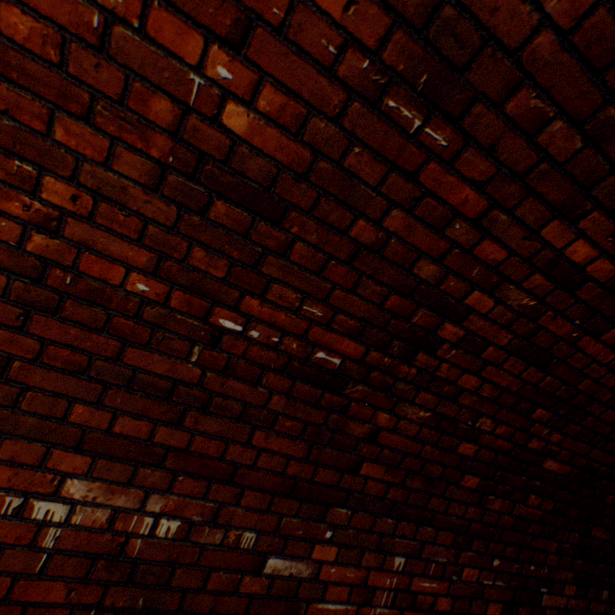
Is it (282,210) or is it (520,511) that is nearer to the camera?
(282,210)

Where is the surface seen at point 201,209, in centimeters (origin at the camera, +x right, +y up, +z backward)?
(-36, 34, -105)

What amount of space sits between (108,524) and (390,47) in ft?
6.25

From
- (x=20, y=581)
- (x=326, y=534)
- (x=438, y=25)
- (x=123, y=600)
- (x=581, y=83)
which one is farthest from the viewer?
(x=326, y=534)

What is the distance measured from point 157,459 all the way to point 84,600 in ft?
1.86

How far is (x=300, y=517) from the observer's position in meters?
1.52

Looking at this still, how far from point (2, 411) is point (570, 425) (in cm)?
285

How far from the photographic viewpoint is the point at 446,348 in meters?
1.48

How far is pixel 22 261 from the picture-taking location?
1.02 metres

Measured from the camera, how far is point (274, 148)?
97 centimetres

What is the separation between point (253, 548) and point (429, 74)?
196cm

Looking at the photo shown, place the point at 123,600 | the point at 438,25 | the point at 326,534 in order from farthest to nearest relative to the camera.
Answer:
the point at 326,534
the point at 123,600
the point at 438,25

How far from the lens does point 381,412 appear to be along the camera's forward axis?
1.57 m

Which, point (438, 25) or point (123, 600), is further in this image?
point (123, 600)

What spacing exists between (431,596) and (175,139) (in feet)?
8.74

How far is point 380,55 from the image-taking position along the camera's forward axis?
829mm

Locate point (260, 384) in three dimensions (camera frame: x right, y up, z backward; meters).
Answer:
(-0.21, -0.34, -1.36)

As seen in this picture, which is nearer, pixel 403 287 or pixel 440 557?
pixel 403 287

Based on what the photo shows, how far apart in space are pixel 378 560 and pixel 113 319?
1831mm

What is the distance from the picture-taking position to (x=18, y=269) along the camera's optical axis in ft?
3.36

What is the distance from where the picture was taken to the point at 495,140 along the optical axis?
961 millimetres

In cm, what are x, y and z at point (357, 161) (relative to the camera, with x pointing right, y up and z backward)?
(16, 47, -100)

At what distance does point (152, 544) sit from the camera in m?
1.29
